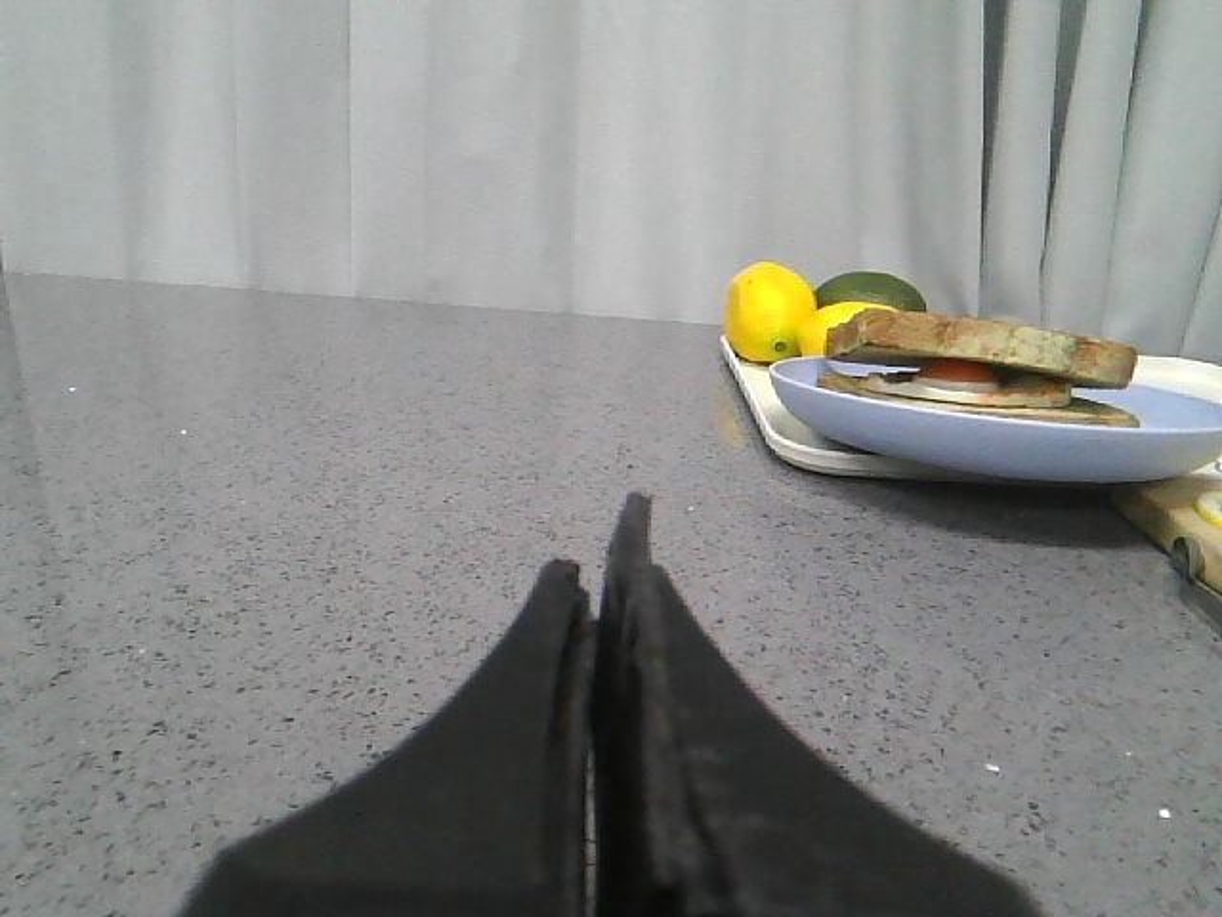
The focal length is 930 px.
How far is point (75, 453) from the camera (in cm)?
43.4
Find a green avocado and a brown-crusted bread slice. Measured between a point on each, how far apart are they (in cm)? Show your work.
Green avocado: at (869, 291), depth ≈ 64.2 cm
Brown-crusted bread slice: at (984, 344), depth ≈ 44.6 cm
Gap across the image ≈ 5.2 cm
Depth gap = 64.2 - 44.6 = 19.6 cm
Straight-line distance = sqrt(gap across the image^2 + depth gap^2) = sqrt(5.2^2 + 19.6^2) = 20.3 cm
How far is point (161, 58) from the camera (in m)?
0.719
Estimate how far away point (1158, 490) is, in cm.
43.3
